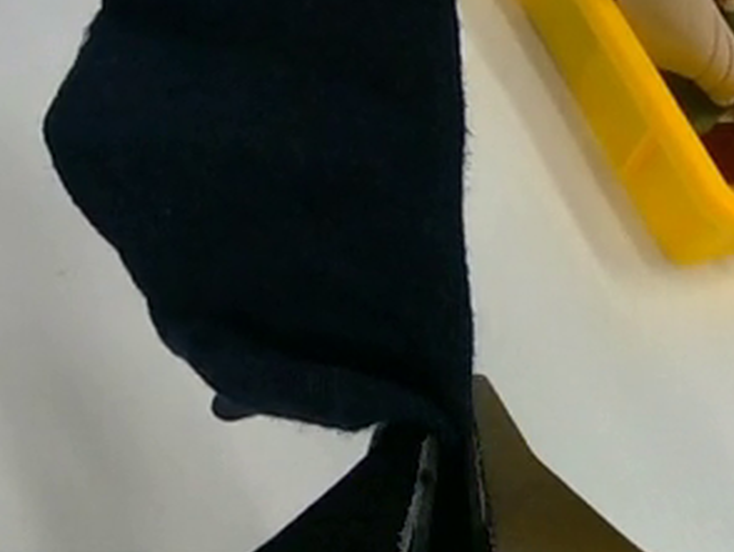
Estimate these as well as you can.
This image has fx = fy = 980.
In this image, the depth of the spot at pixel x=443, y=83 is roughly 120 mm.
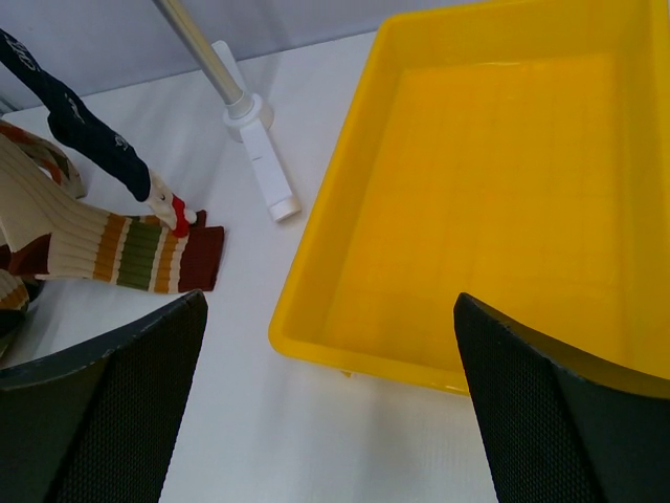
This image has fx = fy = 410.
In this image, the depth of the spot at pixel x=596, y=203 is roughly 320 mm.
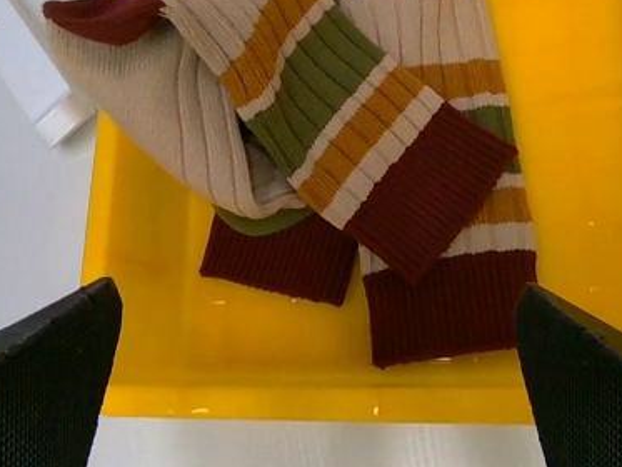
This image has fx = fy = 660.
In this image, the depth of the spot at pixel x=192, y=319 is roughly 311 mm.
